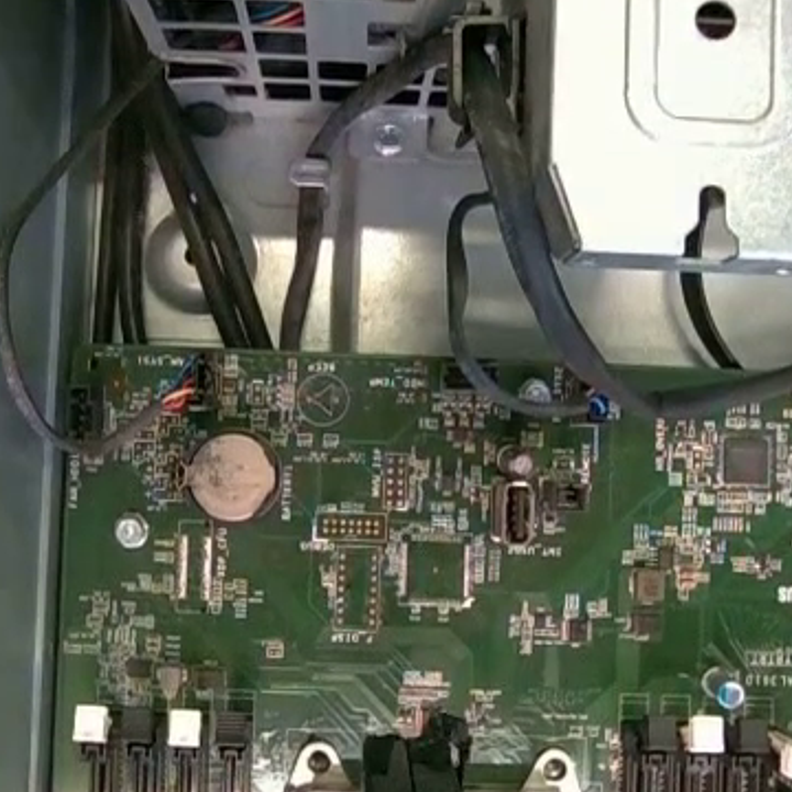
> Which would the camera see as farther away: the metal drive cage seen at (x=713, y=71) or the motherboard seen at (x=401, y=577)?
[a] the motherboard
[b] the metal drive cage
[a] the motherboard
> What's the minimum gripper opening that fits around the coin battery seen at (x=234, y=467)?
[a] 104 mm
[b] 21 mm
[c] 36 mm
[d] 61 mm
[b] 21 mm
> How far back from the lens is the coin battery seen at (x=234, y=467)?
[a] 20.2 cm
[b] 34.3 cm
[a] 20.2 cm
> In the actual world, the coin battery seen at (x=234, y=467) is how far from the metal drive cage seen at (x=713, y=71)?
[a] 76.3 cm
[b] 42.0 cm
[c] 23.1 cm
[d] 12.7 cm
[d] 12.7 cm
